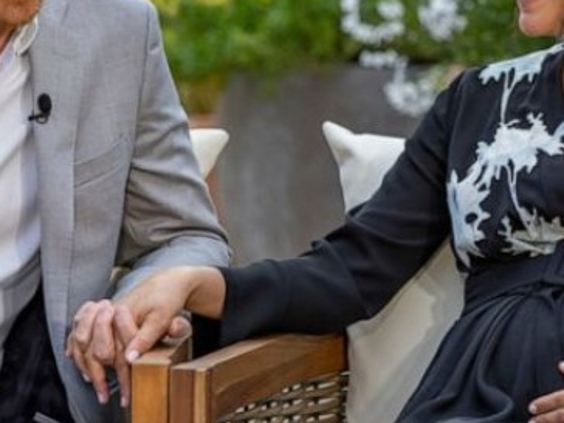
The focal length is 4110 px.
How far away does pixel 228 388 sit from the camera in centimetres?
565

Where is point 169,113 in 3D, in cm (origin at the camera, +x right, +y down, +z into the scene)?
(-17, -15, 628)

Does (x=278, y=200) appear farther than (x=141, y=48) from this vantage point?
Yes

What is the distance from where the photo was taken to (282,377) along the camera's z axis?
5.97 meters

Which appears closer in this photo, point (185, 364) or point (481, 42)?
point (185, 364)

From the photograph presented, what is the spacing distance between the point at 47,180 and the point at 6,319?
0.24 meters

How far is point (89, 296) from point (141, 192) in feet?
0.81

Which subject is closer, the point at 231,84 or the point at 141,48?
the point at 141,48

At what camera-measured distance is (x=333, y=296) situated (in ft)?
19.9

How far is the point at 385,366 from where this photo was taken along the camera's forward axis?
6.25 metres

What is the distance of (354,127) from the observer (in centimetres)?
1137

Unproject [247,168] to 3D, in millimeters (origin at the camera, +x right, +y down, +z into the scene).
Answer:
(-99, -124, 11712)

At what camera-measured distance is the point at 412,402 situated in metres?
5.91

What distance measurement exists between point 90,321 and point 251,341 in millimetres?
290

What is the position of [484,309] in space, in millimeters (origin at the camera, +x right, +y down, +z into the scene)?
(294, 142, 5972)

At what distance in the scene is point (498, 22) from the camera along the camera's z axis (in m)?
10.1

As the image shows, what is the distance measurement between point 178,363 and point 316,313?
436mm

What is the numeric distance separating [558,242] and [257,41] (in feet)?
18.0

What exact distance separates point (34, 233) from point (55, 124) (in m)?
0.20

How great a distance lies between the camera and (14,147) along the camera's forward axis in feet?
19.9

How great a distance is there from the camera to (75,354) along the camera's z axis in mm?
5760
